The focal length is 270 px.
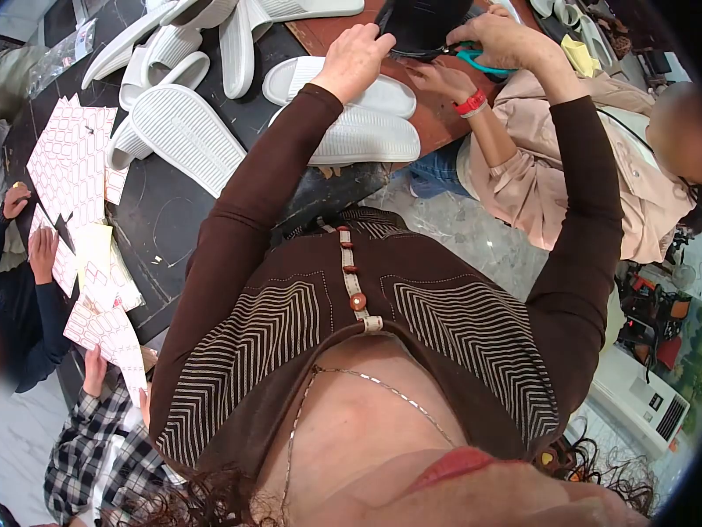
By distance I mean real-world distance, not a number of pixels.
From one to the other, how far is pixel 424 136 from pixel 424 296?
409 millimetres

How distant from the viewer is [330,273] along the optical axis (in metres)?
0.23

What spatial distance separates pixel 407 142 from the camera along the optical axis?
461mm

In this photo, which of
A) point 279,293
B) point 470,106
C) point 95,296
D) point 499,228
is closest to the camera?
point 279,293

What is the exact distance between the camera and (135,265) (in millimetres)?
453

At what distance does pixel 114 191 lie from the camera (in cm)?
40.4

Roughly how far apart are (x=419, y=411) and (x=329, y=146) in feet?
1.23

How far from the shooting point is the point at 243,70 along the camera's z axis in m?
0.32

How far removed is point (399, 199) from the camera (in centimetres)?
142.8

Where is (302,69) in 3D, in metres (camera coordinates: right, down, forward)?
(-0.076, -0.340, 0.377)

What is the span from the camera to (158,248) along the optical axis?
1.490ft

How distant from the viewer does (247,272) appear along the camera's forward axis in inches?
9.73

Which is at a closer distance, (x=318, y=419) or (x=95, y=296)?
(x=318, y=419)

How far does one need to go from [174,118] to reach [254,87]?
177 millimetres

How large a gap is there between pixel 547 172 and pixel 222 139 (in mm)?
544

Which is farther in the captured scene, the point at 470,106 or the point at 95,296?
the point at 95,296

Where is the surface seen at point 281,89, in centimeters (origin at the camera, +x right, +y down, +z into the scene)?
(-11.4, -30.6, 39.1)

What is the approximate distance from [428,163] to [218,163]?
0.58m

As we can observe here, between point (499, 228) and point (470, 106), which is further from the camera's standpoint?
point (499, 228)

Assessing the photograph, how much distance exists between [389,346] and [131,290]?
0.57 meters

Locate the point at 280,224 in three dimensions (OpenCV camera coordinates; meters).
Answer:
(-0.131, -0.074, 0.492)

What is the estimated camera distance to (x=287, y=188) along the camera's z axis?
31.2cm

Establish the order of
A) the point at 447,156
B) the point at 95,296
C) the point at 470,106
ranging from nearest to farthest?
1. the point at 470,106
2. the point at 95,296
3. the point at 447,156
